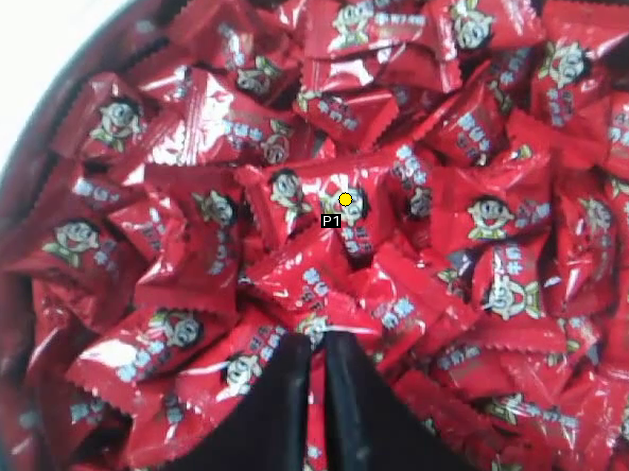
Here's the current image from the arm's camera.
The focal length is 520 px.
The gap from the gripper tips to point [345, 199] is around 5.2 cm.
